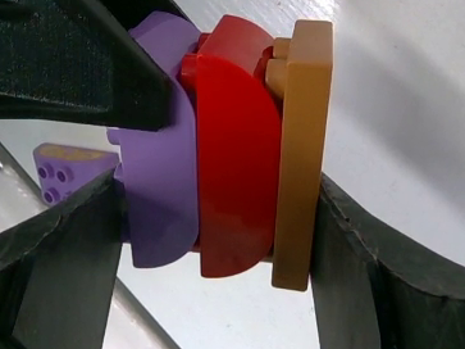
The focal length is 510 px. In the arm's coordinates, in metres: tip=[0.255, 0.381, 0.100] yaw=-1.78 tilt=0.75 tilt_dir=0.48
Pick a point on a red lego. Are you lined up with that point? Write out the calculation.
Red lego: pixel (224, 75)
Spot straight below the gripper: (215, 179)
Error right in the picture ≈ 0.019 m
Error up in the picture ≈ 0.039 m
Picture right, in the arm's axes = (cos(yaw), sin(yaw)) = (cos(-1.78), sin(-1.78)) = (-0.208, -0.978)
Picture up, in the arm's axes = (-sin(yaw), cos(yaw)) = (0.978, -0.208)
Move = error right × picture right + error up × picture up = 0.019 × (-0.208, -0.978) + 0.039 × (0.978, -0.208) = (0.034, -0.027) m
Target = tip + move = (0.255, 0.381) + (0.034, -0.027) = (0.289, 0.354) m
Distance to move = √(0.034² + (-0.027)²) = 0.043 m
Lined up (within 0.02 m)? 0.043 ≥ 0.02, so no
